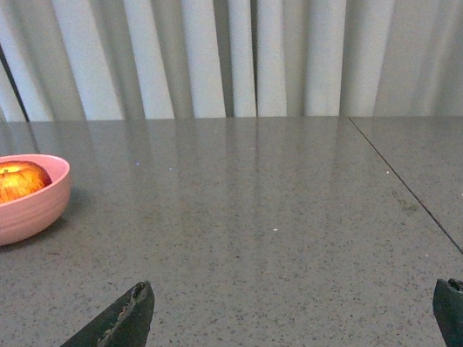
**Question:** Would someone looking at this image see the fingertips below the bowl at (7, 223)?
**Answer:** yes

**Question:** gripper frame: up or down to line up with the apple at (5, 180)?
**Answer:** down

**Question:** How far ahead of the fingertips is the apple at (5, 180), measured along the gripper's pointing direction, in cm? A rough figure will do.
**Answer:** about 21 cm

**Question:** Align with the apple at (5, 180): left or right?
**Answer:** left

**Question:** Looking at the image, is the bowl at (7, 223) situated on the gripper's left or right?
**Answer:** left

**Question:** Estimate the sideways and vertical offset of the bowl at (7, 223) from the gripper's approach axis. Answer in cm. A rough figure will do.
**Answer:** left by 22 cm, then down by 8 cm

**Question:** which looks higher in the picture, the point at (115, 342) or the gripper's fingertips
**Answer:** the gripper's fingertips

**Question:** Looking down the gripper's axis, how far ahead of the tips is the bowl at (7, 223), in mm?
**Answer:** about 168 mm

